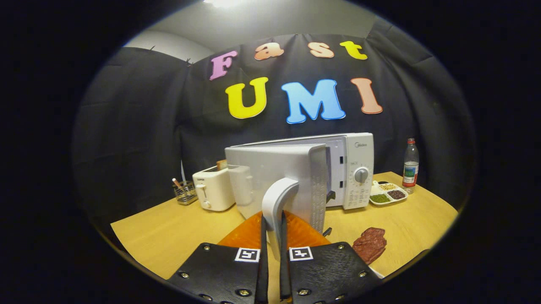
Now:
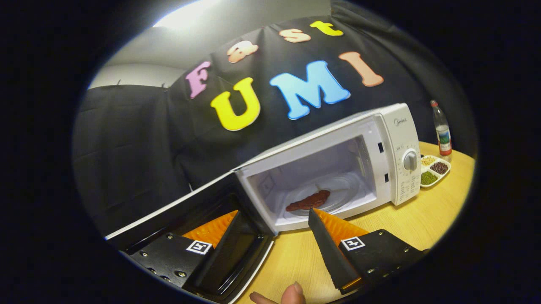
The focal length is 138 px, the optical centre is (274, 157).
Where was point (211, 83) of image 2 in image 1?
[232, 72]
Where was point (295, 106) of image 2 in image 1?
[295, 112]
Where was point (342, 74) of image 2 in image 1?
[346, 96]
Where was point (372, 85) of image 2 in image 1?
[369, 113]
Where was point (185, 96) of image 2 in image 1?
[205, 76]
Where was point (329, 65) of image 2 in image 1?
[338, 86]
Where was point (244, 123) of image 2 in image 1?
[248, 114]
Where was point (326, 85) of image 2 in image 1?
[327, 103]
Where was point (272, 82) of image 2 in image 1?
[283, 86]
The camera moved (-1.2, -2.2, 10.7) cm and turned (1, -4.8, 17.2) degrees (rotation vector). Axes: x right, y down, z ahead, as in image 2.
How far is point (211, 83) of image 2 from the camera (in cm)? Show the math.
Same point in image 1: (232, 72)
Lens distortion: too large to triangulate
Depth by eye ≈ 75.4 cm
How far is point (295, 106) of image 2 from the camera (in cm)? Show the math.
Same point in image 1: (295, 112)
Lens distortion: too large to triangulate
Depth by eye ≈ 63.0 cm
